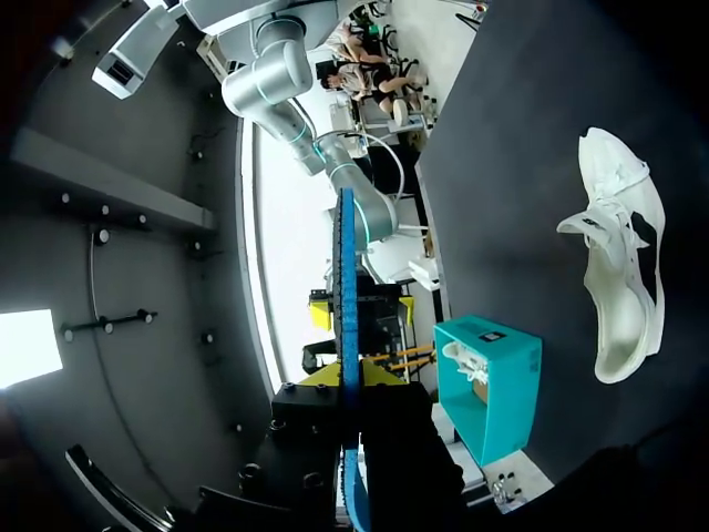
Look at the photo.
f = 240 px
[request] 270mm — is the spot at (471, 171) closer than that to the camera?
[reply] Nope.
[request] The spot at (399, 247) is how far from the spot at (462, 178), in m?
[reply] About 2.624m.
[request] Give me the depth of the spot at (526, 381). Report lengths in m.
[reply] About 0.338m.
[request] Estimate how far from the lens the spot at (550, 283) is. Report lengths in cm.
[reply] About 31.5cm.
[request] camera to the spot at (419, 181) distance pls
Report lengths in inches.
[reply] About 39.2in.
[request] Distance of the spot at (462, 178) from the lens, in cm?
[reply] About 59.5cm.
